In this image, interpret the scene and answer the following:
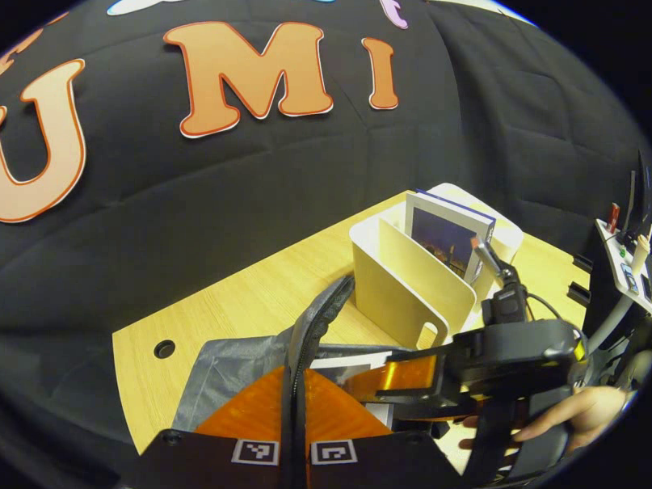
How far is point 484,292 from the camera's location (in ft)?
1.39

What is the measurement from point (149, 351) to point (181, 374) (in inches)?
4.79

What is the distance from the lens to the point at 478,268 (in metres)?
0.38

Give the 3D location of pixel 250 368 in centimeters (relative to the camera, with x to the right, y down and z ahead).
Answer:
(-11.6, 22.8, 35.9)

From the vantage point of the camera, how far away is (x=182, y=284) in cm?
55.4

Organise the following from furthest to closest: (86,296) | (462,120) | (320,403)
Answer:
(462,120)
(86,296)
(320,403)

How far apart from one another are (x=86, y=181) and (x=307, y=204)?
54.9 cm

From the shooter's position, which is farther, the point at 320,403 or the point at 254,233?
the point at 254,233

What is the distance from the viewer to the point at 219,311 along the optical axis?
542mm

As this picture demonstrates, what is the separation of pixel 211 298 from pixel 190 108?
0.50m

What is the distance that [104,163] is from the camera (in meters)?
0.30

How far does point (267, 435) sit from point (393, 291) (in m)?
0.35

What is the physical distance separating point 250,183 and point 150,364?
516 millimetres

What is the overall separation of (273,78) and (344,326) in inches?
24.06

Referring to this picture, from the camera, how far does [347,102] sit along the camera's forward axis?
0.61m

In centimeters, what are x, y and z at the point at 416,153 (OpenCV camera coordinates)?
(38.5, -43.1, 97.1)

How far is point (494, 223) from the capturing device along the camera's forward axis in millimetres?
339

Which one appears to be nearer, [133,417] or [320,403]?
[320,403]

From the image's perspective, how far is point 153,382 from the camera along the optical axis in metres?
0.36

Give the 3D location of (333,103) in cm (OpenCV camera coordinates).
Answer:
(3.4, -42.0, 58.4)

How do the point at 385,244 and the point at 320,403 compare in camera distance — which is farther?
the point at 385,244

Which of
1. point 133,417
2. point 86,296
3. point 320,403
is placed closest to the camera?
point 320,403

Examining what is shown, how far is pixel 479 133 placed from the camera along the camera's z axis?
988 millimetres
